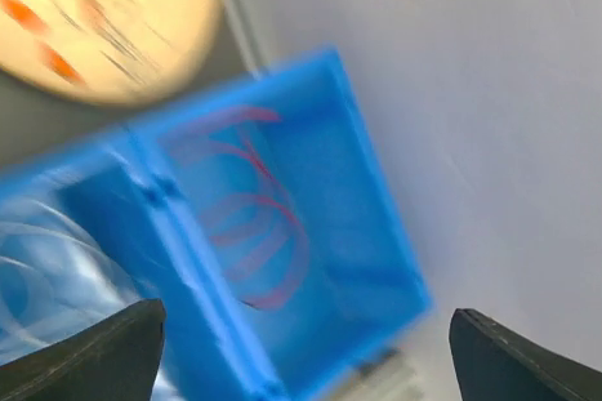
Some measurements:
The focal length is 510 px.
Lateral offset, tool tip to the tan disc? (in cm) No need to be exact. Reply in plain English. Answer: 14 cm to the left to line up with the tan disc.
How far must the jaws travel forward to reach the level of the tan disc? (in cm) No need to be exact. Answer in a sentence. Answer: The tan disc is 26 cm ahead.
